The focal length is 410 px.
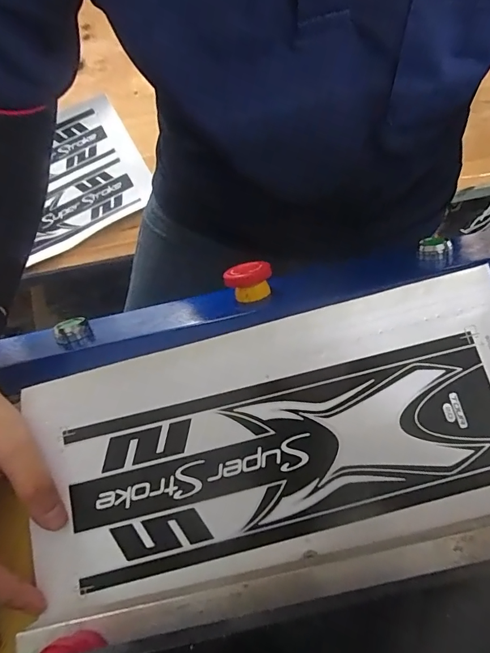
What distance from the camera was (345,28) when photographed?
0.25m

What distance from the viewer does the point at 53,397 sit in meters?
0.28

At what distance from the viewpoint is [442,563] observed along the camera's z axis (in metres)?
0.18

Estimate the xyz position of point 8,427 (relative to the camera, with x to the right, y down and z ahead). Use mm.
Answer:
(-139, 61, 253)

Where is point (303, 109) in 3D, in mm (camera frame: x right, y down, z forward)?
(43, -154, 297)

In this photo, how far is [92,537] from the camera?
248 millimetres

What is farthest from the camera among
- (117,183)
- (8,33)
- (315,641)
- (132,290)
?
(117,183)

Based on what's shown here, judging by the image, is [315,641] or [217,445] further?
[217,445]

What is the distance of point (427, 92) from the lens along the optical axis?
0.932ft

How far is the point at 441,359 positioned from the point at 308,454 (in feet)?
0.34

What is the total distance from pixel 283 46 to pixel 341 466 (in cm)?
25.8

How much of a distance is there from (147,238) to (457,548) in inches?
18.45

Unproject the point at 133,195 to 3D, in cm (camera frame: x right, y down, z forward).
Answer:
(-16.7, -19.9, 65.8)

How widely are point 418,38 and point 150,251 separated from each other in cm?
36.7

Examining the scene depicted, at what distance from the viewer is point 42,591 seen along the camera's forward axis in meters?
0.24

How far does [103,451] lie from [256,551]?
113mm

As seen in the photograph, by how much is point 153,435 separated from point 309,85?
9.94 inches

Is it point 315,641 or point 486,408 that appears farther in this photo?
point 486,408

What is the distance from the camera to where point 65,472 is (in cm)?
26.2

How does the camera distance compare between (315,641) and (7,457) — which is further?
(7,457)

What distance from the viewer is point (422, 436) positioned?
23.6cm

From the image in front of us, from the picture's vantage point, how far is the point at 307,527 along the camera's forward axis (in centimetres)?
23.2

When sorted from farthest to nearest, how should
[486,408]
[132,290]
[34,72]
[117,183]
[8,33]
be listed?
[117,183], [132,290], [34,72], [8,33], [486,408]
